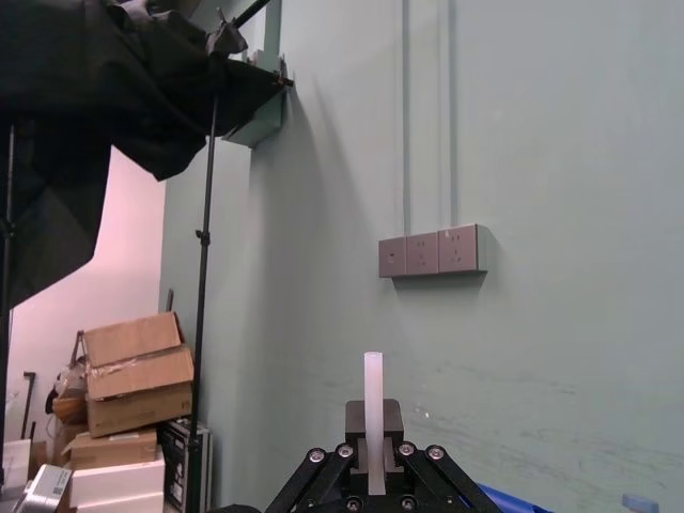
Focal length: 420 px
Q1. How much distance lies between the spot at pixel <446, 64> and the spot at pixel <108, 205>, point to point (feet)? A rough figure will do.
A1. 7

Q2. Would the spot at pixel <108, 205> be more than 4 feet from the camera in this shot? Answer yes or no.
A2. yes

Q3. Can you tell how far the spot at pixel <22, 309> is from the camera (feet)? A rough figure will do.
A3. 7

